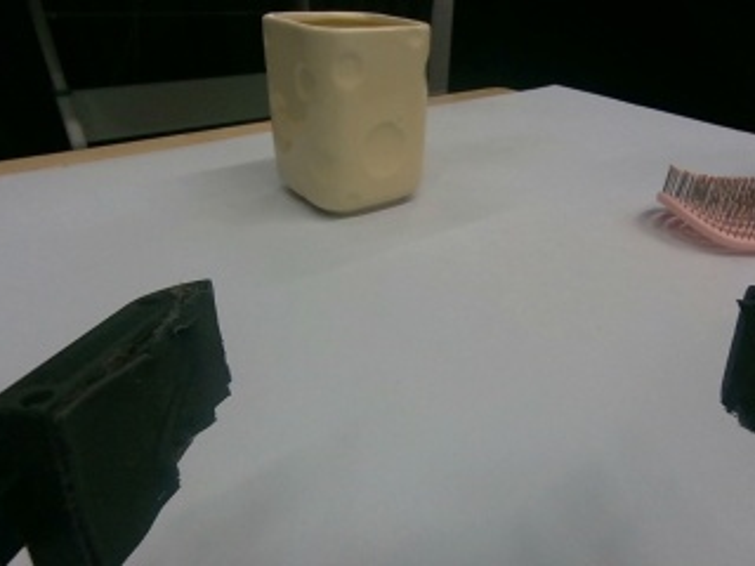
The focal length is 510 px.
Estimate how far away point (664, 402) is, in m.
0.204
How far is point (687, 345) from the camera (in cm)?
23.6
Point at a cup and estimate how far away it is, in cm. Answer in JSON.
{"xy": [345, 57], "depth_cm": 27.3}
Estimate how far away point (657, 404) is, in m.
0.202
